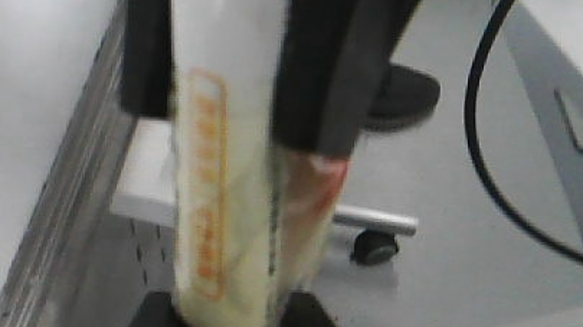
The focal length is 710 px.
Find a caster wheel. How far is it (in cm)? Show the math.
Position in the image: (374, 247)
Endpoints: (353, 248), (398, 248)
Size in the image = 398 - 353 = 45 px
Actual size: about 7.2 cm
Depth = focal length * actual size / size in the image = 710 * 7.2 / 45 = 113.6 cm
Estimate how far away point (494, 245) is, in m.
1.212
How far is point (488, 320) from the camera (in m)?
1.139
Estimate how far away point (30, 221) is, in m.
0.200
